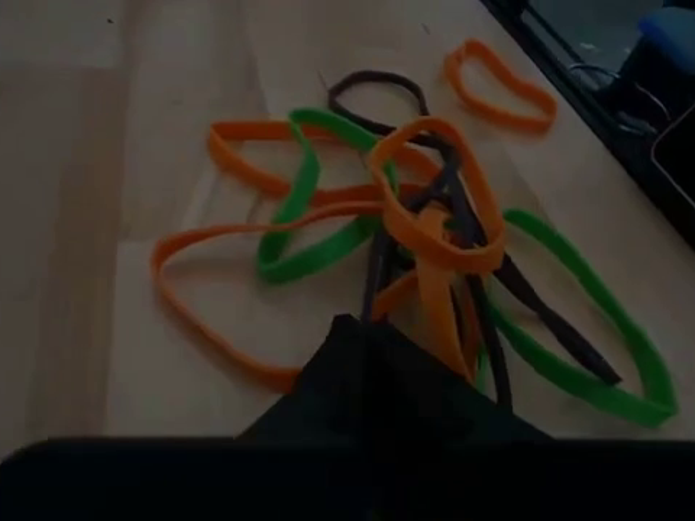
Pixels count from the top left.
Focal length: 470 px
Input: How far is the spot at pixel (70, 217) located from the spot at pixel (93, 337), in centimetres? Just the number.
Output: 3.6
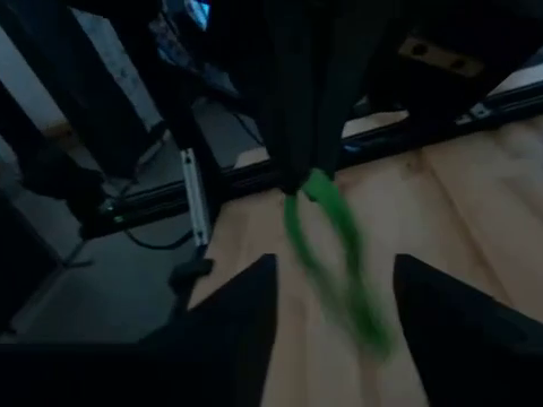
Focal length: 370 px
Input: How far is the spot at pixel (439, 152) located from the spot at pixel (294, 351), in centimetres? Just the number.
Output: 35.8
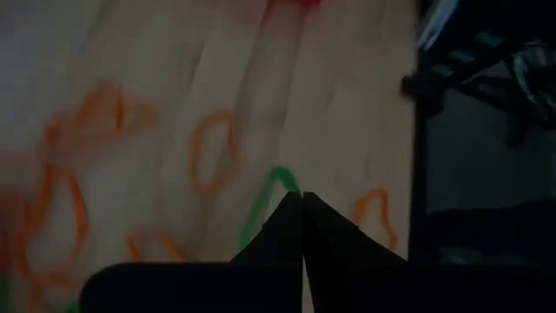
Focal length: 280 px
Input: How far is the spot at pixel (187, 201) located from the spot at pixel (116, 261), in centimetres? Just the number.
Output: 6.4
